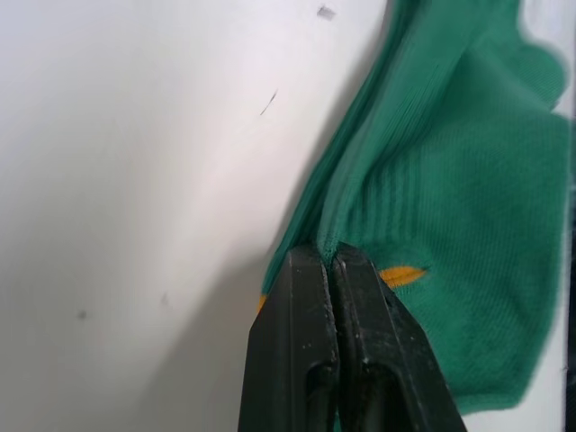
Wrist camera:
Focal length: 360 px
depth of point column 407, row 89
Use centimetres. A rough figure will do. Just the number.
11

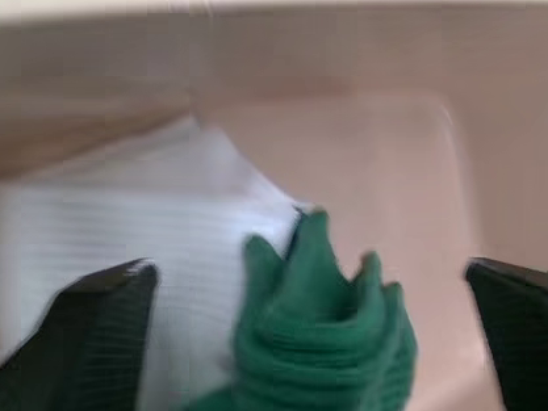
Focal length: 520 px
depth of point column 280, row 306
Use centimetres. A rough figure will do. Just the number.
11

